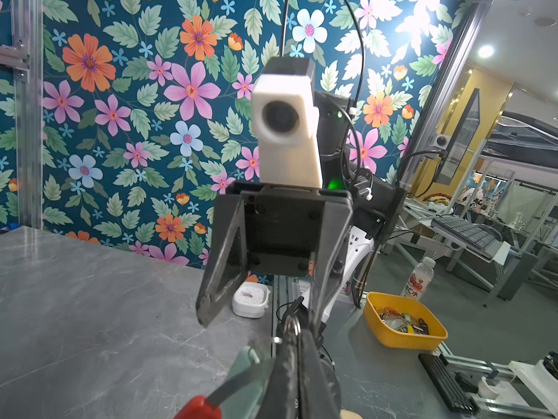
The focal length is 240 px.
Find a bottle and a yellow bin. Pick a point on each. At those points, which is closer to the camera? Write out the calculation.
Bottle: at (422, 273), depth ~ 86.9 cm
Yellow bin: at (396, 340), depth ~ 66.3 cm
Depths: 66.3 < 86.9
Closer: yellow bin
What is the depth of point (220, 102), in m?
0.65
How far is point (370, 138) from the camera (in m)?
0.71
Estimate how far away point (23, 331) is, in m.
0.42
